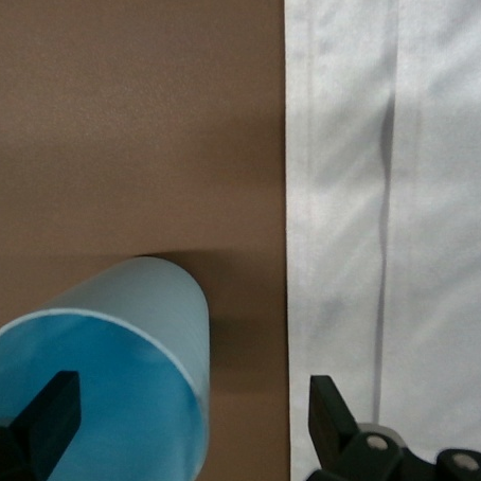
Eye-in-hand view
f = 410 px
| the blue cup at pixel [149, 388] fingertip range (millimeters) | 33 |
